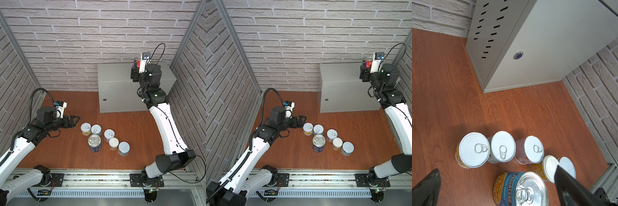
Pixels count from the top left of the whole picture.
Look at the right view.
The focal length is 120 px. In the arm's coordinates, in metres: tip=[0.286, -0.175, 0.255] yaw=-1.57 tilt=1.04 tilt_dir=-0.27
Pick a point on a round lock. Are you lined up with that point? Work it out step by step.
Round lock: at (518, 54)
Spot straight below the gripper: (455, 178)
Error right in the image: about 0.090 m
Error up in the image: about 0.259 m
Image right, in the arm's axes = (cos(yaw), sin(yaw)) = (cos(-1.57), sin(-1.57)) = (0.001, -1.000)
Image up, in the arm's axes = (-sin(yaw), cos(yaw)) = (1.000, 0.001)
Move = error right * image right + error up * image up = 0.090 * (0.001, -1.000) + 0.259 * (1.000, 0.001) = (0.259, -0.090) m
Target = tip + move = (0.286, -0.175) + (0.259, -0.090) = (0.545, -0.265) m
Distance to move = sqrt(0.259^2 + (-0.090)^2) = 0.274 m
Lined up (within 0.02 m)? 0.274 >= 0.02, so no
